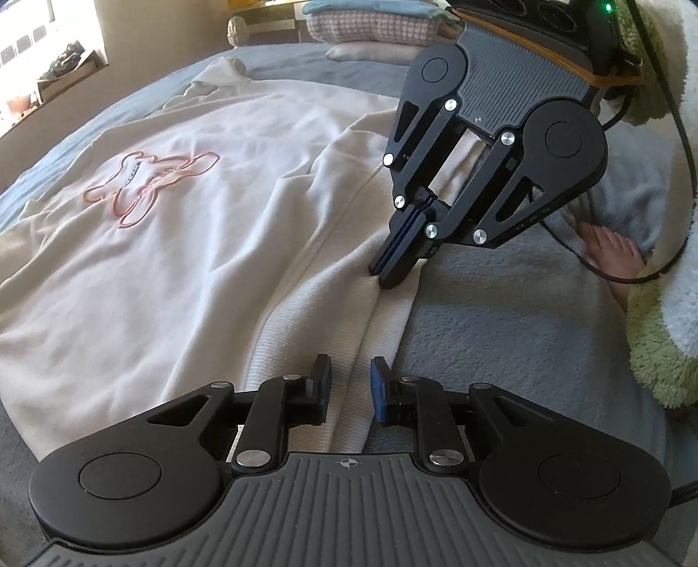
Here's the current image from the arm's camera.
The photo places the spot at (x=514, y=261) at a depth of 8.8 inches.
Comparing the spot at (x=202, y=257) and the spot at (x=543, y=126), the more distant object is the spot at (x=202, y=257).
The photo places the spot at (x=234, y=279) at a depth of 7.2 inches.
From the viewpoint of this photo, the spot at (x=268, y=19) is 48.5 inches away.
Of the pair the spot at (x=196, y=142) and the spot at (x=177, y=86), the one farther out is the spot at (x=177, y=86).
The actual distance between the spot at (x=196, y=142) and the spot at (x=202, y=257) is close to 8.2 inches.
